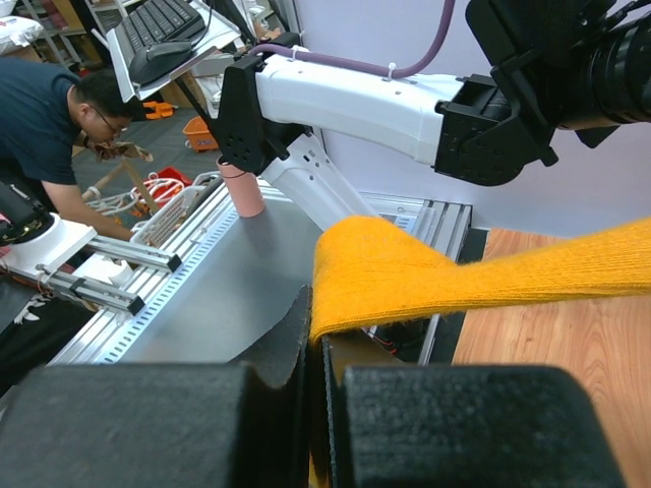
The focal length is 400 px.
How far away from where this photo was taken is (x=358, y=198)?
0.460 meters

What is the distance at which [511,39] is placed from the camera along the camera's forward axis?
0.784 ft

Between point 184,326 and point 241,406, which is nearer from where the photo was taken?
point 241,406

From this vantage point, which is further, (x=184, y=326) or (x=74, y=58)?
(x=74, y=58)

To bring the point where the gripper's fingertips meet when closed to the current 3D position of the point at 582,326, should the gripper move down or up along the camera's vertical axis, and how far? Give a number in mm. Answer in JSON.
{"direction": "down", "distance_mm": 95}

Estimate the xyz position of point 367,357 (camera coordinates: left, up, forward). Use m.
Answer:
(-0.010, -0.024, 0.082)

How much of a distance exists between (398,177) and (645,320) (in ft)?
1.475

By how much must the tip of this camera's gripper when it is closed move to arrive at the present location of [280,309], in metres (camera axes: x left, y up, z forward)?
(0.067, -0.092, 0.508)

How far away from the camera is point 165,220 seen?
1473 millimetres

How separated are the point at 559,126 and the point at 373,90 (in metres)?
0.137

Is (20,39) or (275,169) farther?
(20,39)

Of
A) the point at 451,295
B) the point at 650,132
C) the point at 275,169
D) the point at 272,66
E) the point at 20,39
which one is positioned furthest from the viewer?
the point at 20,39

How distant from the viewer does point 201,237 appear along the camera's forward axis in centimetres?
84.4

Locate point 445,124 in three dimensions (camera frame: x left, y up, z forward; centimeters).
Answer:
(-9.2, 8.7, 29.0)

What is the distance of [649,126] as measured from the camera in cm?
53.8

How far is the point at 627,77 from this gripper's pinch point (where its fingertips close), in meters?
0.200

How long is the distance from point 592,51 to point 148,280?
768 millimetres

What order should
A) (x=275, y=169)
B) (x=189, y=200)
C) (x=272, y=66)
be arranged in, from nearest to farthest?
(x=272, y=66) < (x=275, y=169) < (x=189, y=200)

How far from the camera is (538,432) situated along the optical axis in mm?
30

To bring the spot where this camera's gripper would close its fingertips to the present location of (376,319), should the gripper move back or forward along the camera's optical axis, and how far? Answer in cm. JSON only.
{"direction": "back", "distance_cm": 5.6}

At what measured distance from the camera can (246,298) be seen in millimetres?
690

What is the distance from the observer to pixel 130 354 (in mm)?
650

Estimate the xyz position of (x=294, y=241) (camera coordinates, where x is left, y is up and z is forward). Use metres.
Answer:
(0.052, 0.001, 0.777)

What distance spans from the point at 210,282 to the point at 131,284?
0.561 feet

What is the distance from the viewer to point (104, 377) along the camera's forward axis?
3.3 cm

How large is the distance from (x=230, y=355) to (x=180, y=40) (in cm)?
49.3

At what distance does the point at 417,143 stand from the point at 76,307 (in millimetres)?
938
